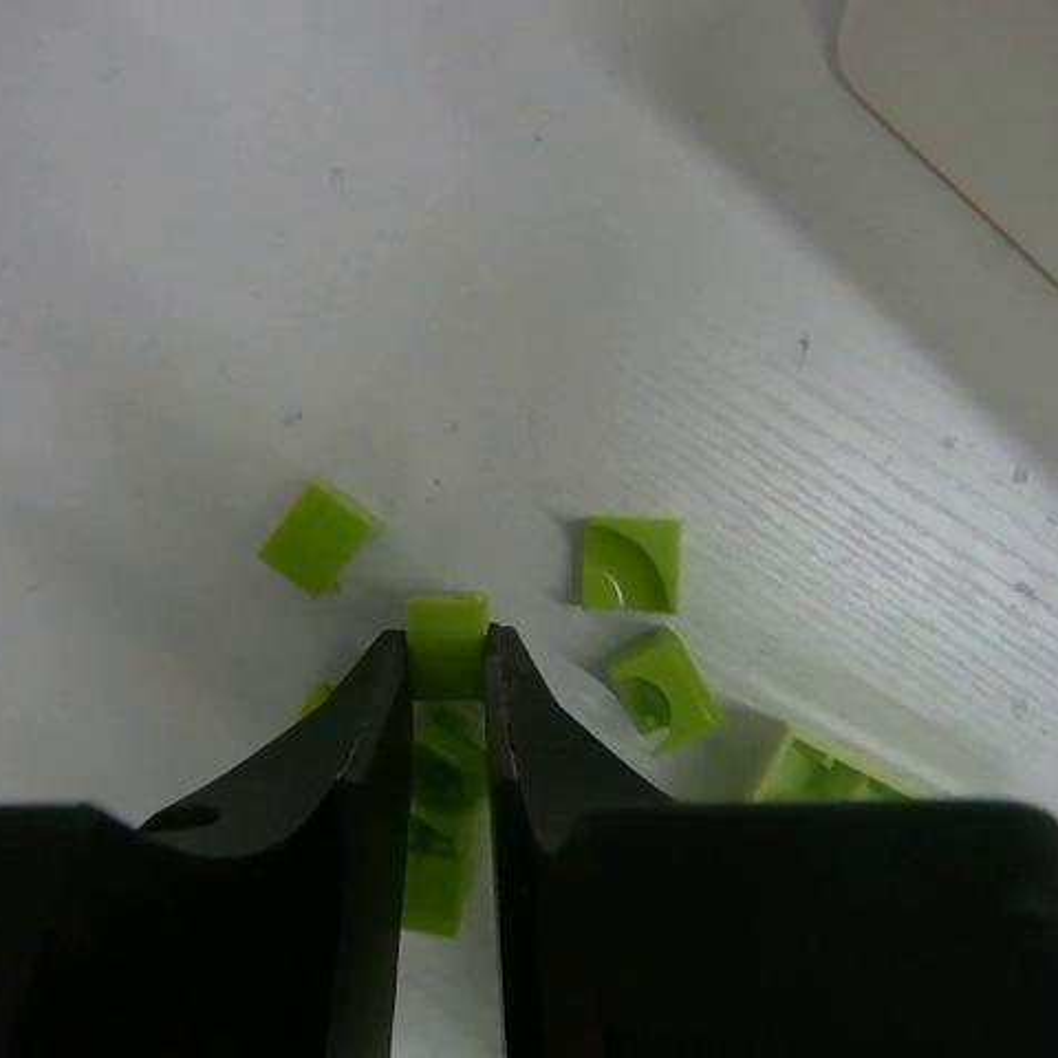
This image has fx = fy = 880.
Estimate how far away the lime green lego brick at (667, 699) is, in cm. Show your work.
Real size ≈ 1.8 cm
Edge pixels: (636, 643), (690, 739)
Size in the image = √((690 - 636)² + (739 - 643)²) = 110 px
Depth = focal length · real size / size in the image = 880 · 1.8 / 110 = 14.4 cm
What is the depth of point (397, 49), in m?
0.158
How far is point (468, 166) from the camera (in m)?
0.157
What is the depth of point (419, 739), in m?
0.149
